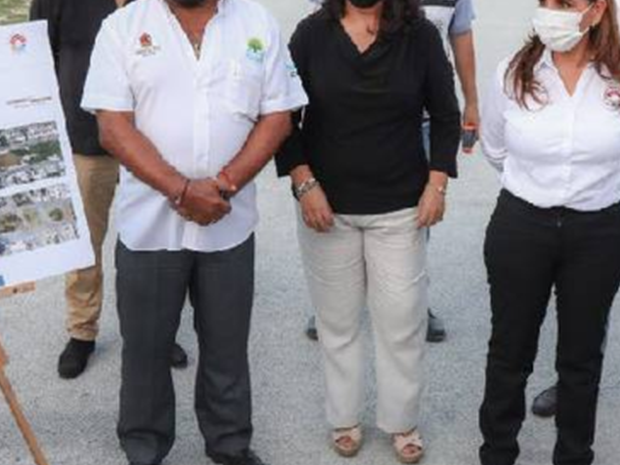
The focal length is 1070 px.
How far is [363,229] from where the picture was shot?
12.7 feet

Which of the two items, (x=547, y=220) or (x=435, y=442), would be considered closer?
(x=547, y=220)

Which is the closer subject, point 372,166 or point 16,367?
point 372,166

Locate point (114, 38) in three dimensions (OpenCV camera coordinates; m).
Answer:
(-0.64, -0.64, 3.45)

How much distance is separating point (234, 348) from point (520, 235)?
1.08 meters

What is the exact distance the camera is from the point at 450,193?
727 centimetres

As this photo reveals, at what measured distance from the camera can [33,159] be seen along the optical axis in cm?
315

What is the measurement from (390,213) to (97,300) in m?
1.56

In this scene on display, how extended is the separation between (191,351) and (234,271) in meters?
1.24

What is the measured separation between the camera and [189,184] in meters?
3.43

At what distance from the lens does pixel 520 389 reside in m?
3.76

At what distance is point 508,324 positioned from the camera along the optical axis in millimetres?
3687

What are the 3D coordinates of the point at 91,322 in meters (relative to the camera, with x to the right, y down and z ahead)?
(-0.98, 0.40, 4.73)

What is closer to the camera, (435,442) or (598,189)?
(598,189)

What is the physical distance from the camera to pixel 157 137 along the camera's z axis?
3.47 meters

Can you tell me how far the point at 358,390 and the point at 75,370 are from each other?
1319 mm

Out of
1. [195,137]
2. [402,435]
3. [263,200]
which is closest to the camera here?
[195,137]

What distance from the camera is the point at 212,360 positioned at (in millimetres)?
3854

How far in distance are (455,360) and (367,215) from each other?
4.35 feet

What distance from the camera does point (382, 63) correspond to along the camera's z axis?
3664mm

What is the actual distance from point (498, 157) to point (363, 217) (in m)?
0.51

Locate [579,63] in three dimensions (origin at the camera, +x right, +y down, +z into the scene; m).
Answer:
(0.88, -0.55, 3.51)

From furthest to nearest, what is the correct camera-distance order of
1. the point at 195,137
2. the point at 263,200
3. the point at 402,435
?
the point at 263,200 → the point at 402,435 → the point at 195,137
